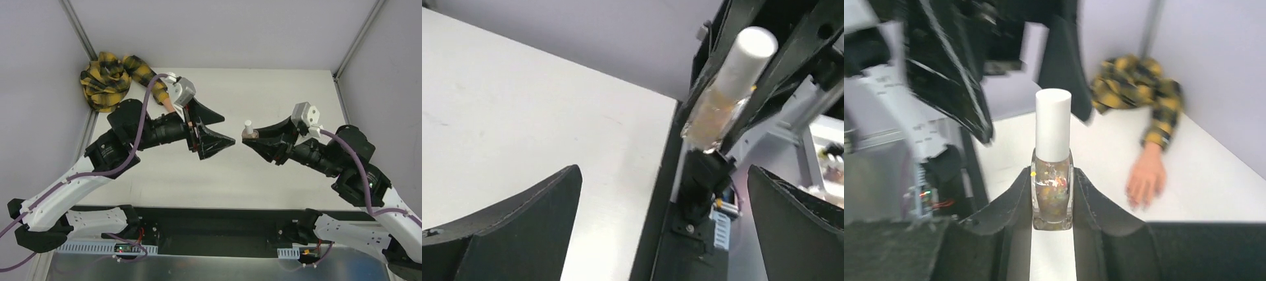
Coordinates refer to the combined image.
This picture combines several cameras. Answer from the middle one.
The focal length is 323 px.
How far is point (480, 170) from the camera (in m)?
0.563
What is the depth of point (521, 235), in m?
0.091
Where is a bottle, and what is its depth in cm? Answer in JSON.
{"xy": [730, 93], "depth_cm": 14.5}
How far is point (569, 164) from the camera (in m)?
0.622
